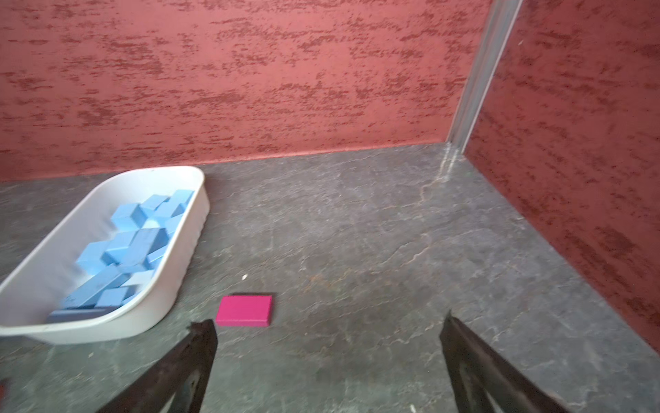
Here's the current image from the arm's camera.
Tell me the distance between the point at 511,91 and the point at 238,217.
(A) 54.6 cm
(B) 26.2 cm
A
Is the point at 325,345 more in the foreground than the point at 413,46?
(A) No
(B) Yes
B
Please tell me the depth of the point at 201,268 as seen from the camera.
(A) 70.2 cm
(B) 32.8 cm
B
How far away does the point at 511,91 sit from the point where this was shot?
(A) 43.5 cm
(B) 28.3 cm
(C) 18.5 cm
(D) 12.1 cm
A
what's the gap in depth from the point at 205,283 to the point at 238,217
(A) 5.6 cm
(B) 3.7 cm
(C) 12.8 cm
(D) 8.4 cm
D
